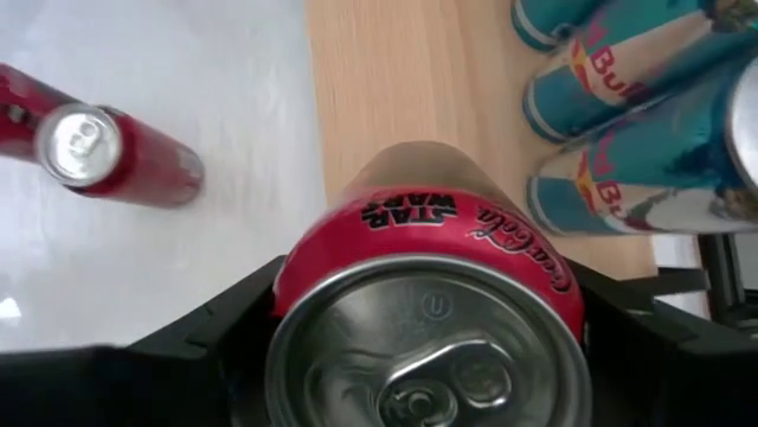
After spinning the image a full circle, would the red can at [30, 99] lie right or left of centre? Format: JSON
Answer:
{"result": "left"}
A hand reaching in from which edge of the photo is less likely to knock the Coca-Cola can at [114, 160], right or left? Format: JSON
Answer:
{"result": "right"}
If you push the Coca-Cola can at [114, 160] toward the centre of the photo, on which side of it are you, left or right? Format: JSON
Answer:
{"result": "left"}
